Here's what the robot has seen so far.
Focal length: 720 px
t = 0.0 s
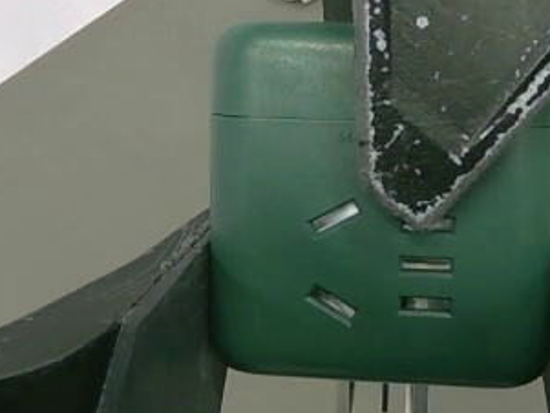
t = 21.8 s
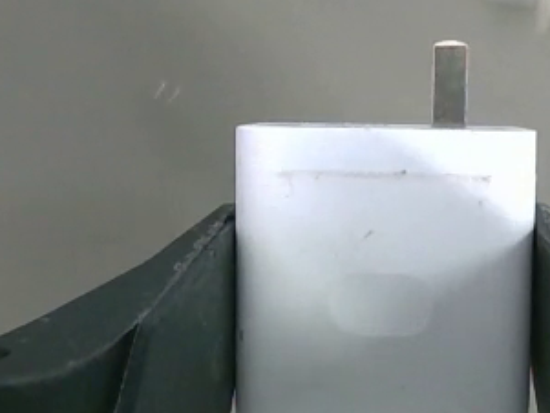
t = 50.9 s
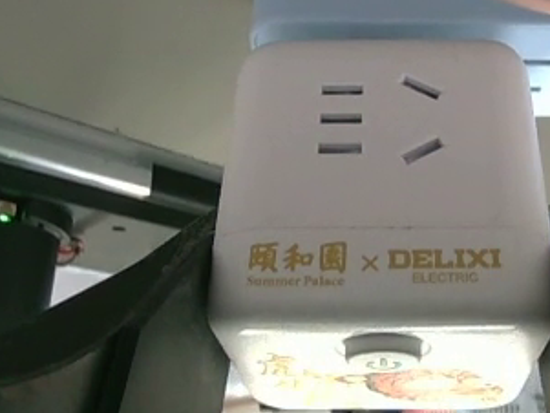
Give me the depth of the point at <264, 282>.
Approximately 0.113 m
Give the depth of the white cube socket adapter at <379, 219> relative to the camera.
Approximately 0.114 m
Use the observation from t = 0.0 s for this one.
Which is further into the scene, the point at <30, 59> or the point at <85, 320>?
The point at <30, 59>
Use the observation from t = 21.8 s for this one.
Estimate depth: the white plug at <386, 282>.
Approximately 0.120 m
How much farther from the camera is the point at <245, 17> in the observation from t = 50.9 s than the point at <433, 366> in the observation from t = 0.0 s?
0.078 m
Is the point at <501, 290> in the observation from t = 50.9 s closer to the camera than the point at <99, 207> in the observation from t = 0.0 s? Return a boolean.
True
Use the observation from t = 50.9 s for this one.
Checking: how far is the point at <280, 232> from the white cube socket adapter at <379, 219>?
Approximately 0.016 m
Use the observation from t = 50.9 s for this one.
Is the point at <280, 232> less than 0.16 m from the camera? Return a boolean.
True
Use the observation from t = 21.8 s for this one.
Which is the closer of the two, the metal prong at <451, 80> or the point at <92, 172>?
The metal prong at <451, 80>
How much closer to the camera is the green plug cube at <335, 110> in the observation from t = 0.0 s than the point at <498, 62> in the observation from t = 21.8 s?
0.212 m
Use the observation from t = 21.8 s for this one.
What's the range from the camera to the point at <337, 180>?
Approximately 0.120 m
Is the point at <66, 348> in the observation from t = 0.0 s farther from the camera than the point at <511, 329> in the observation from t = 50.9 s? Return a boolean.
False
